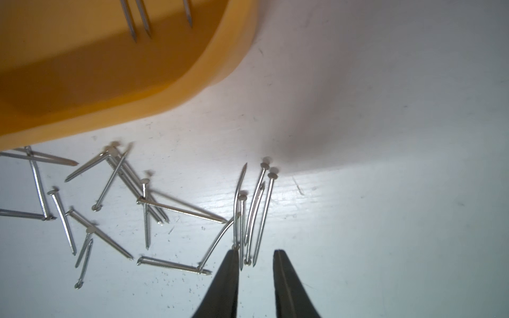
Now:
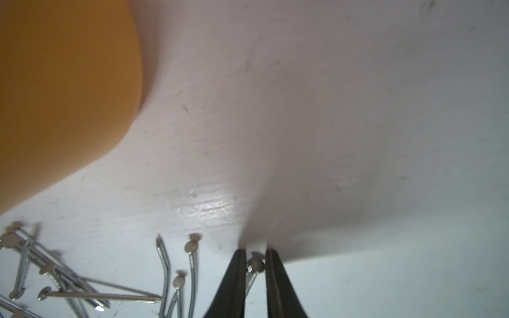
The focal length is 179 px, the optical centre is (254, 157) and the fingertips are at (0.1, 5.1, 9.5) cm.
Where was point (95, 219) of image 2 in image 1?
[176, 139]
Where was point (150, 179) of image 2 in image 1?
[227, 106]
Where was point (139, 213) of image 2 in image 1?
[212, 135]
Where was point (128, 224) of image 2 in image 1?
[200, 144]
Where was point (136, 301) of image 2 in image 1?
[192, 217]
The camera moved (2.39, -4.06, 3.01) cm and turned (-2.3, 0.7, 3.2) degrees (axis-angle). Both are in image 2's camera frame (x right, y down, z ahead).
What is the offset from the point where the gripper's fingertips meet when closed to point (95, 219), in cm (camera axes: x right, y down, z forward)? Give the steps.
Same point in image 1: (176, 139)
Lens distortion: small
With the camera's turn undone = (176, 139) rotated by (2.3, -0.7, -3.2) degrees = (172, 136)
Shift in y = 136 - 219 = -83 px
Pixels from centre = 136 - 157 = -21 px
Depth = (focal length · move down - pixels from centre · move ahead) / shift = (179 · (-4.06) - (-21) · 3.01) / (-83) = (-726.74 - (-63.21)) / (-83) = -663.53 / (-83) = 8.0 cm
Right of the camera ≈ -7.2 cm
Down from the camera ≈ 2.6 cm
Offset = (right, down, depth) - fingertips = (-7.2, 2.6, 8.0) - (0.1, 5.1, 9.5) = (-7.3, -2.5, -1.5) cm
Would closing now pinch that exact spot? no
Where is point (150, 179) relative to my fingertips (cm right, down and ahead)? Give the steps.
Same point in image 1: (227, 106)
Lens distortion: small, but non-square pixels can throw off triangulation
Depth by eye ≈ 7.5 cm
Right of the camera = (x - centre x) · depth / focal length = (150 - 254) · 7.5 / 179 = -4.4 cm
Down from the camera = (y - centre y) · depth / focal length = (179 - 157) · 7.5 / 179 = 0.9 cm
Offset = (right, down, depth) - fingertips = (-4.4, 0.9, 7.5) - (0.1, 5.1, 9.5) = (-4.5, -4.2, -2.0) cm
Would closing now pinch that exact spot? no
